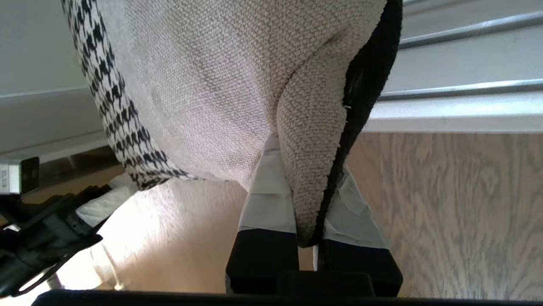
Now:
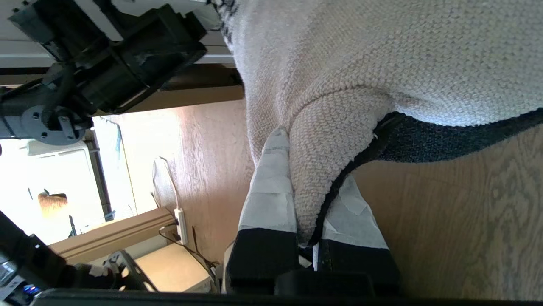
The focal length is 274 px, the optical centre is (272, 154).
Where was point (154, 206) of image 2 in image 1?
[98, 282]
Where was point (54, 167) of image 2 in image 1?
out of view
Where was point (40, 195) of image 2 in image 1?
out of view
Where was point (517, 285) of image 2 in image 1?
out of view
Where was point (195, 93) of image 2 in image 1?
[78, 181]
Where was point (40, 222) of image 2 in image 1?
out of view
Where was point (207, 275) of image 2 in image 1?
out of view
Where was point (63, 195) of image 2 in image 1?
out of view
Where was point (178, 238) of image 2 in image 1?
out of view
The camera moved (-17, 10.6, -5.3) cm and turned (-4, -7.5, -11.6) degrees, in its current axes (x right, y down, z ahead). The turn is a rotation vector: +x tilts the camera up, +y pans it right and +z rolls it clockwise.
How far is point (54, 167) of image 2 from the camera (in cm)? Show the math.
In image 1: out of view, so can't triangulate
Depth by eye ≈ 329.4 cm
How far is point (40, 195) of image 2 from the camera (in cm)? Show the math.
In image 1: out of view, so can't triangulate
Depth by eye ≈ 328.7 cm
